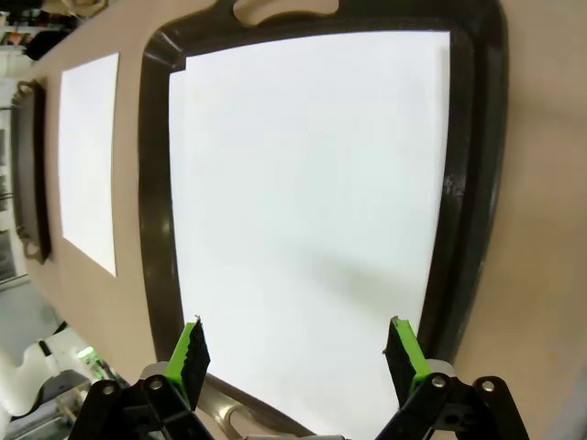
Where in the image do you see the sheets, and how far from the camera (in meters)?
(303,202), 0.230 meters

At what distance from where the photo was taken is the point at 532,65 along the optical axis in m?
0.134

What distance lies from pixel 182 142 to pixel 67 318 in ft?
1.997

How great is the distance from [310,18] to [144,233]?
240 mm

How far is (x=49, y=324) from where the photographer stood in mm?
3652

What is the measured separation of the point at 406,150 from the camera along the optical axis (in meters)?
0.185

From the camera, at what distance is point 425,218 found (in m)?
0.188

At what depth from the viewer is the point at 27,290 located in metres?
3.377

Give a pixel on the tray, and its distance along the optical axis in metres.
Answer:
[479, 184], 0.164 metres

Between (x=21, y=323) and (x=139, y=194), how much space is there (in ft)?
15.911

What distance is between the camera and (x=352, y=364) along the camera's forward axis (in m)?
0.236

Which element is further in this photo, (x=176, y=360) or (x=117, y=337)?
(x=117, y=337)

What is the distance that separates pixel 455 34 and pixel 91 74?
1.453ft

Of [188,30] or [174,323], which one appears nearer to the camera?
[188,30]

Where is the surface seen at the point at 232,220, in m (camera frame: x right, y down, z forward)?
(-0.052, -0.008, 0.267)

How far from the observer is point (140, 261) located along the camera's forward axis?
36.5 centimetres

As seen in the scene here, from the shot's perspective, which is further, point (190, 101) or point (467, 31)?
point (190, 101)

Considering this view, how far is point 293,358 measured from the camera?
0.874ft

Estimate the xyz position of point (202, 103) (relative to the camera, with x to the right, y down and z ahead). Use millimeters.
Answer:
(-79, -107, 257)
